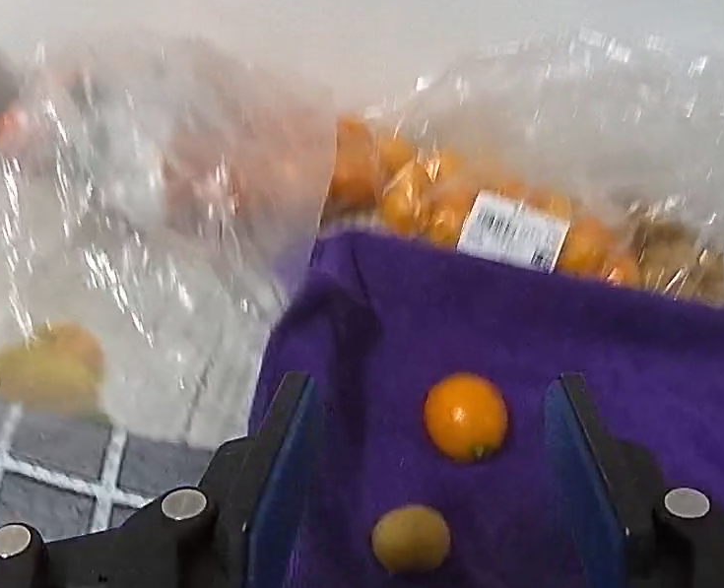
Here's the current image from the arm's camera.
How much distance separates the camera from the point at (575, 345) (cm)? That's 30.0 cm.
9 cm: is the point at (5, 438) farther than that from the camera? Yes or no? Yes
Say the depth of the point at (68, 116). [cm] Close to 25.7 cm.
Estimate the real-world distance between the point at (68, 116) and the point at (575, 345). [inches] It's about 10.9 in.
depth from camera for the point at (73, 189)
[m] I'd say 0.250 m.
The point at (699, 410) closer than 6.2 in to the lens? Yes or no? No
